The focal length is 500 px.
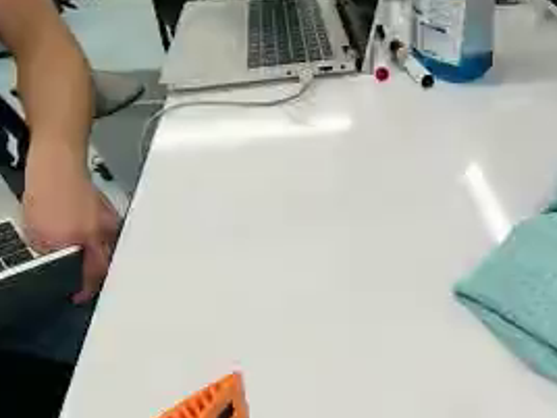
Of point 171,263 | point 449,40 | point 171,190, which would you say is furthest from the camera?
point 449,40

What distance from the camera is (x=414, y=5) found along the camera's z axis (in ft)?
1.899

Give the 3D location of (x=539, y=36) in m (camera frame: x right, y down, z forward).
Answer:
(0.356, -0.246, 0.654)

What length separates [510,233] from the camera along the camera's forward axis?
12.42 inches

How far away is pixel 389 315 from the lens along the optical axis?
311 mm

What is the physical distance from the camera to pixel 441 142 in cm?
46.9

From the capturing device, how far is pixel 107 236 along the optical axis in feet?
1.711

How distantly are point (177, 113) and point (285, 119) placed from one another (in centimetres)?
12.1

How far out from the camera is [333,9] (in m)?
0.792

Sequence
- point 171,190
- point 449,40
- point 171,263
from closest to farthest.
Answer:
point 171,263
point 171,190
point 449,40

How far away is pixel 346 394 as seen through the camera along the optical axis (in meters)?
0.271

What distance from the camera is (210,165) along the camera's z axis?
50.3 centimetres

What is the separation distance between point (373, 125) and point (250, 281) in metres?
0.234

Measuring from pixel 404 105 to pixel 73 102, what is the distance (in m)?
0.336

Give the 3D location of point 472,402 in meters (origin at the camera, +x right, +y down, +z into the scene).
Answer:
(0.102, 0.105, 0.245)

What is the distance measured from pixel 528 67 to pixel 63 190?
1.688 feet

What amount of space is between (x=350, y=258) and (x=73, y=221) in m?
0.266

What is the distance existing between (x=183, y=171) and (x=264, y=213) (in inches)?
4.27

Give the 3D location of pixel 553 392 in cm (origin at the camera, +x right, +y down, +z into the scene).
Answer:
(14.8, 10.0, 23.6)

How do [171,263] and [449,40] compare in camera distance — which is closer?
[171,263]

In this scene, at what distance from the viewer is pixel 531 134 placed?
17.92 inches

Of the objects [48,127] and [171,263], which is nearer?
[171,263]
